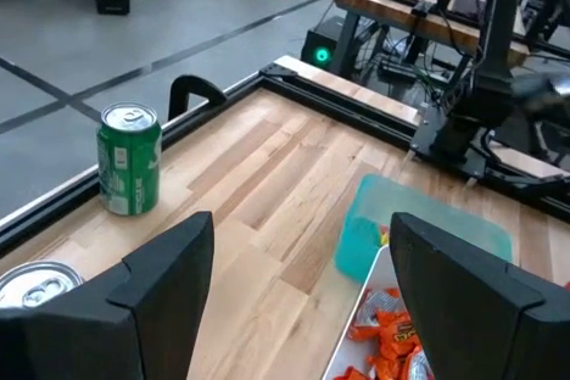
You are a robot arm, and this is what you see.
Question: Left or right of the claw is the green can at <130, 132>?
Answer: left

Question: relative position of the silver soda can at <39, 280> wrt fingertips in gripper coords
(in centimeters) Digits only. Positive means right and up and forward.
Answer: (-15.7, -9.9, 11.2)

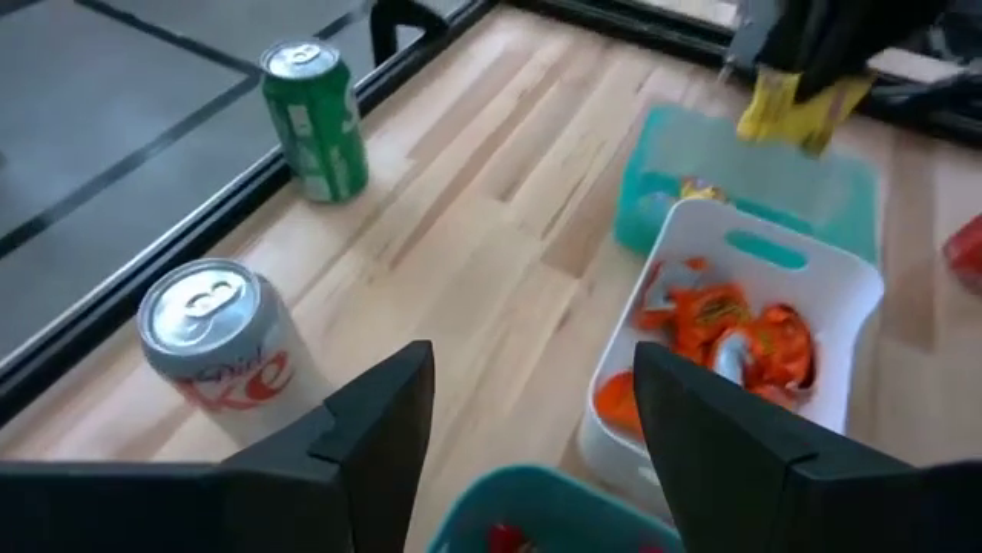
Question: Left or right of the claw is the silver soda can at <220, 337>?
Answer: left

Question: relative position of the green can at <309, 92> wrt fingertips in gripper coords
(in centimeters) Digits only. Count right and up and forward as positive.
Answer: (-14.1, 6.1, 27.3)

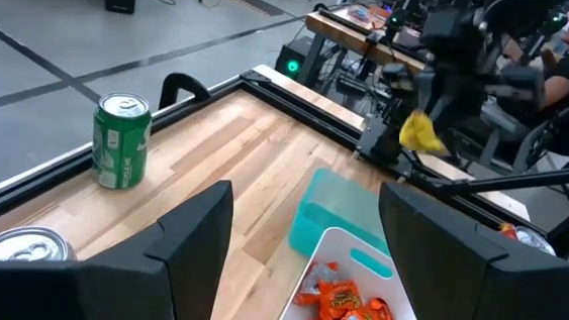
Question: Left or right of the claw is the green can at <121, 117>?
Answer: left

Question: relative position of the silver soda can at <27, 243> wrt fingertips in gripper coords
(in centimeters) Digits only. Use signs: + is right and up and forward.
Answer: (-19.1, -9.3, 9.6)

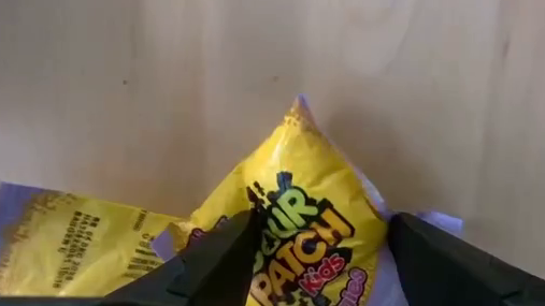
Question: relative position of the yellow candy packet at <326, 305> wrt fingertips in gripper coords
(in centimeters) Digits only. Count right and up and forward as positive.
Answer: (-0.1, -1.6, -1.5)

